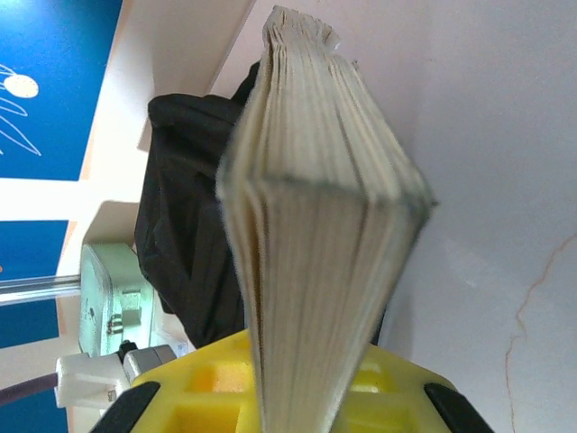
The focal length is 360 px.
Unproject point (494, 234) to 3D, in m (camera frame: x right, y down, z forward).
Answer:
(0.131, 0.011, 0.222)

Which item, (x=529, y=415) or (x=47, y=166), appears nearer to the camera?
(x=529, y=415)

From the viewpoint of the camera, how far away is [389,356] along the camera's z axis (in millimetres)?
74

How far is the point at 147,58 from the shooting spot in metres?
0.475

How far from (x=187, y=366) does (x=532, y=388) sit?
0.746 ft

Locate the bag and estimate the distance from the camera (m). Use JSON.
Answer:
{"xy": [185, 262], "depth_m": 0.424}

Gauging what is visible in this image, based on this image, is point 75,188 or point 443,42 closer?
point 443,42

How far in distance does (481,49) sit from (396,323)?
203 millimetres

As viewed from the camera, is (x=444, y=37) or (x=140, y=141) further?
(x=140, y=141)

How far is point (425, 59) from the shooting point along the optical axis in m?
0.256

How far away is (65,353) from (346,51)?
0.886 metres

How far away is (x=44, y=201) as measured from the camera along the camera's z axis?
24.93 inches

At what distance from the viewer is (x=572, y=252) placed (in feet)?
0.631

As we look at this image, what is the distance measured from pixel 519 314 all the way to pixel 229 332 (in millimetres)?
281

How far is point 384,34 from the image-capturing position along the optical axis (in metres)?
0.283

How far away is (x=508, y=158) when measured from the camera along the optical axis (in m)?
0.215

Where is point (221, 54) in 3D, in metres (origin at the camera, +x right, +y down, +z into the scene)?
(-0.095, -0.236, 0.513)

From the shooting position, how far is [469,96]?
0.233 metres
